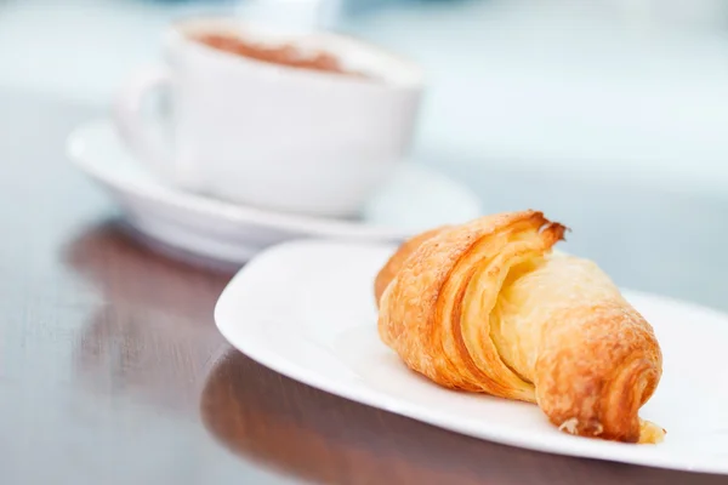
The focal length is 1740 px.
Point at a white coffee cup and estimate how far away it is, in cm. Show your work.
Position in the image: (272, 120)
Opposite edges: (114, 108), (413, 130)
Size in the image = √((413 − 114)² + (130 − 108)²) = 300 px
Actual size ≈ 11.3 cm
Distance from the camera = focal length × actual size / size in the image = 1740 × 11.3 / 300 = 65.5 cm
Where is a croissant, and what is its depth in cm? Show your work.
Position in the image: (521, 325)
Opposite edges: (392, 257), (654, 391)
Size in the image = √((654 − 392)² + (391 − 257)²) = 294 px
Actual size ≈ 8.3 cm
Distance from the camera = focal length × actual size / size in the image = 1740 × 8.3 / 294 = 49.1 cm
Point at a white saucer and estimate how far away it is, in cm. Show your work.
Position in the image: (256, 224)
Opposite edges: (70, 159), (478, 214)
Size in the image = √((478 − 70)² + (214 − 159)²) = 412 px
Actual size ≈ 14.9 cm
Distance from the camera = focal length × actual size / size in the image = 1740 × 14.9 / 412 = 62.9 cm
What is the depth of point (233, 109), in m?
0.646
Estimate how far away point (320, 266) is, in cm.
58.5
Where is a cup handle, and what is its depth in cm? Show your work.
Position in the image: (137, 118)
Opposite edges: (138, 72), (147, 163)
Size in the image = √((147 − 138)² + (163 − 72)²) = 91 px
Actual size ≈ 3.5 cm
Distance from the camera = focal length × actual size / size in the image = 1740 × 3.5 / 91 = 66.9 cm
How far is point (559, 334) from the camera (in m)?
0.478
